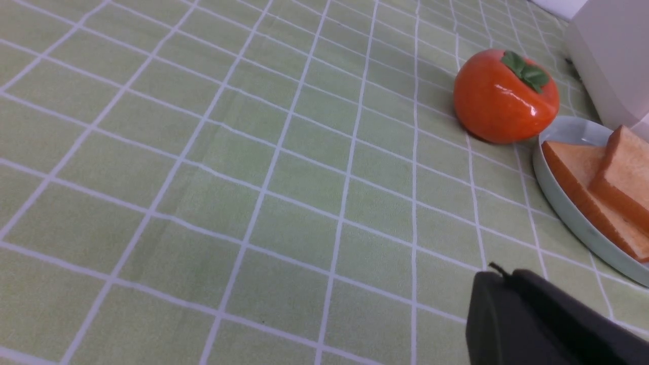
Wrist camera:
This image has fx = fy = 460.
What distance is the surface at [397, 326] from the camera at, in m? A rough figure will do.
approx. 0.22m
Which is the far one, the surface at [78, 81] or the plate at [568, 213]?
the plate at [568, 213]
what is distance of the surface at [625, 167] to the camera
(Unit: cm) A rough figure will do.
approx. 37cm
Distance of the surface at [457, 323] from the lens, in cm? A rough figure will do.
approx. 24cm
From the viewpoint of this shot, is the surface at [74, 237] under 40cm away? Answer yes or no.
yes
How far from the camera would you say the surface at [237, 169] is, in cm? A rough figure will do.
approx. 25cm
